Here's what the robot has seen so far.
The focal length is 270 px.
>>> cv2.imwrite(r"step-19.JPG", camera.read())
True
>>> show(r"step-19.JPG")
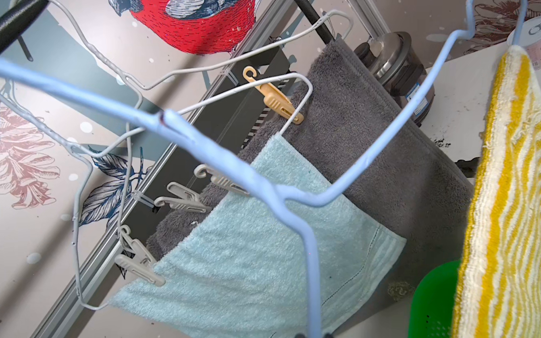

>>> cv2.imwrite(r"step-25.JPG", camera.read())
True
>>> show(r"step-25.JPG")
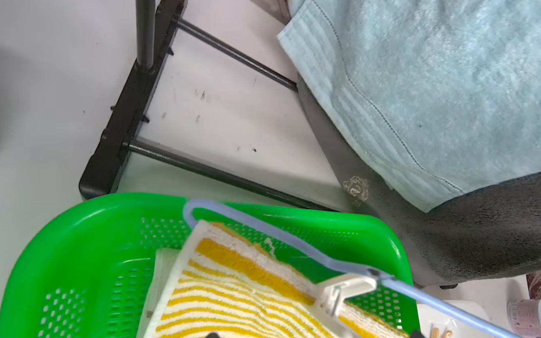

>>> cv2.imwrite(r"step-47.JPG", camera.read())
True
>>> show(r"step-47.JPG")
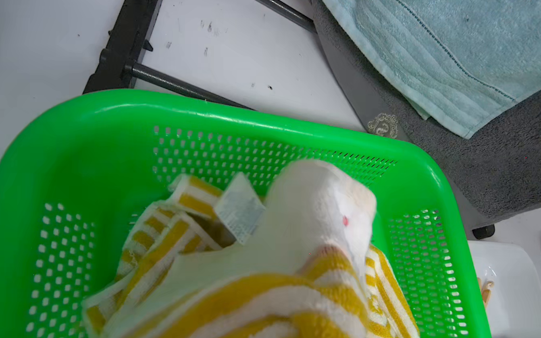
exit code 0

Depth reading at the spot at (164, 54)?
That's 0.332 m.
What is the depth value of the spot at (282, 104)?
I'd say 0.369 m.
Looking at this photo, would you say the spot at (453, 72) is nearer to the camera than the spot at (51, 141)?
no
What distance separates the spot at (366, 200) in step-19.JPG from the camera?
About 0.351 m.
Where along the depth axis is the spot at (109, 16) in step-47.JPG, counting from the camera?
Approximately 0.323 m.
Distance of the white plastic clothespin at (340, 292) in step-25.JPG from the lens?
The white plastic clothespin at (340, 292) in step-25.JPG sits about 0.138 m away.
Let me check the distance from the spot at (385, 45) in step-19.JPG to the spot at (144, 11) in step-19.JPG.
That's roughly 0.513 m.
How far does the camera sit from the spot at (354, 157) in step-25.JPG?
Approximately 0.408 m.
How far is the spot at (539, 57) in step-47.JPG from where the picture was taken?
Close to 0.206 m.
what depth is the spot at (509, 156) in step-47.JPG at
Depth: 0.280 m.
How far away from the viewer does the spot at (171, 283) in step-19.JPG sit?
It's roughly 0.340 m from the lens.
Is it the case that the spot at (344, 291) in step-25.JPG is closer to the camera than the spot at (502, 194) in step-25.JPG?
yes
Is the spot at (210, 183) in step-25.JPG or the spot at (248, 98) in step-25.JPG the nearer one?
The spot at (210, 183) in step-25.JPG is nearer.
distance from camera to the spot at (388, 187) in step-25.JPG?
The spot at (388, 187) in step-25.JPG sits about 0.375 m away.
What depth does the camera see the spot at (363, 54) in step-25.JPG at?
Looks like 0.292 m.
